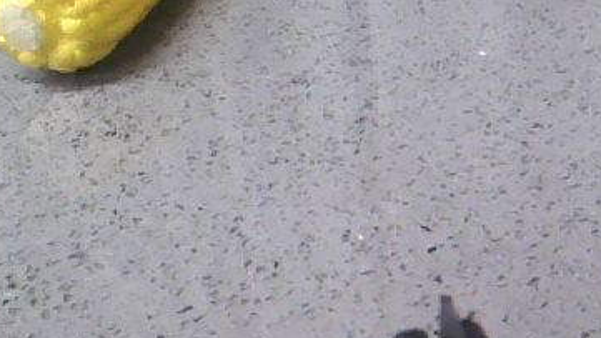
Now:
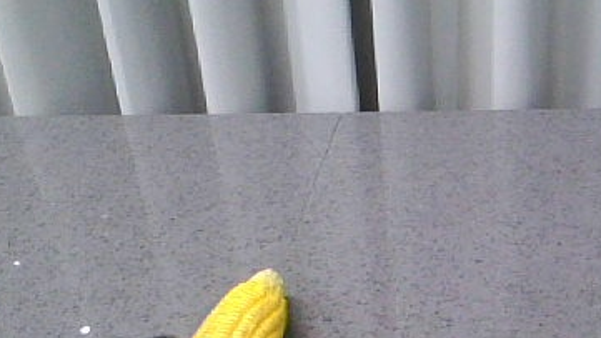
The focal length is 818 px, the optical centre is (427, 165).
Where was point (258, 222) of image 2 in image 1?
out of view
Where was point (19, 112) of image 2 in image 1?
out of view
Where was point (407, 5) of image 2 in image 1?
out of view
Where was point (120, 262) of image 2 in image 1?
out of view
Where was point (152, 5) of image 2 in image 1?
out of view
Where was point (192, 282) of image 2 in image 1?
out of view
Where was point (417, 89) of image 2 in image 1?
out of view
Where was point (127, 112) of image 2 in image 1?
out of view
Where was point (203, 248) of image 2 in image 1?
out of view
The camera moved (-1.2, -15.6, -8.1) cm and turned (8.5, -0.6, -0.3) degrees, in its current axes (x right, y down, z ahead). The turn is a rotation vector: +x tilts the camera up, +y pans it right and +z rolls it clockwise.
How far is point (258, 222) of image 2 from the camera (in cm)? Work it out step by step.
Match in image 1: out of view, so can't triangulate
Estimated depth ≈ 62.8 cm
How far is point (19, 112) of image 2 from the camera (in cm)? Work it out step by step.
Match in image 1: out of view, so can't triangulate
Estimated depth ≈ 83.4 cm
